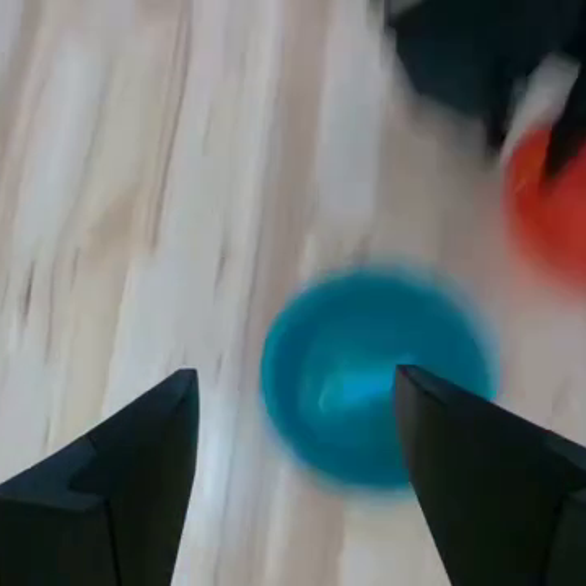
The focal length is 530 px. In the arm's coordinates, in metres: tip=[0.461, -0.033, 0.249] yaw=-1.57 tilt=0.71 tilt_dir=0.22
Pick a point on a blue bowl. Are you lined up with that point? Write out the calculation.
Blue bowl: pixel (373, 375)
Spot straight below the gripper: (330, 450)
Offset right in the picture: about 0.027 m
Offset up in the picture: about 0.043 m
Picture right, in the arm's axes = (cos(yaw), sin(yaw)) = (cos(-1.57), sin(-1.57)) = (0.001, -1.000)
Picture up, in the arm's axes = (-sin(yaw), cos(yaw)) = (1.000, 0.001)
Move = offset right * picture right + offset up * picture up = 0.027 * (0.001, -1.000) + 0.043 * (1.000, 0.001) = (0.043, -0.027) m
Target = tip + move = (0.461, -0.033) + (0.043, -0.027) = (0.504, -0.060) m
Distance to move = sqrt(0.043^2 + (-0.027)^2) = 0.051 m
Lined up (within 0.02 m)? 0.051 >= 0.02, so no
